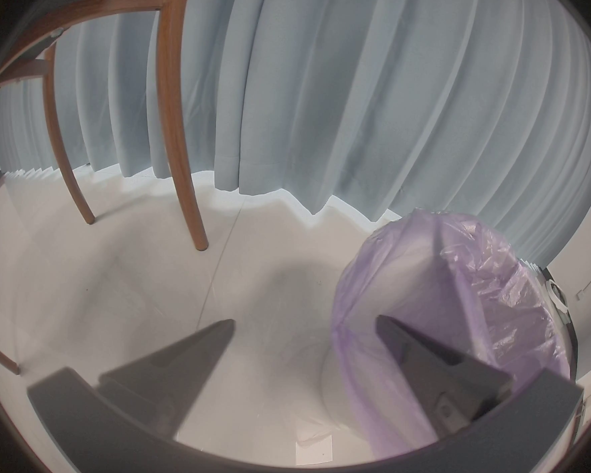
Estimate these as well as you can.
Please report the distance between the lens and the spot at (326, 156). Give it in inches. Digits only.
13.1
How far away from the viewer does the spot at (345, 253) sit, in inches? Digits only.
15.7
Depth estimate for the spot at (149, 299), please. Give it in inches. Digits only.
9.0
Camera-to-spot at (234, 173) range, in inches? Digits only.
15.1
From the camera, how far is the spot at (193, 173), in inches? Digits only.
17.7
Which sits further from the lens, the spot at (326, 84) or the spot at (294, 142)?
spot at (294, 142)
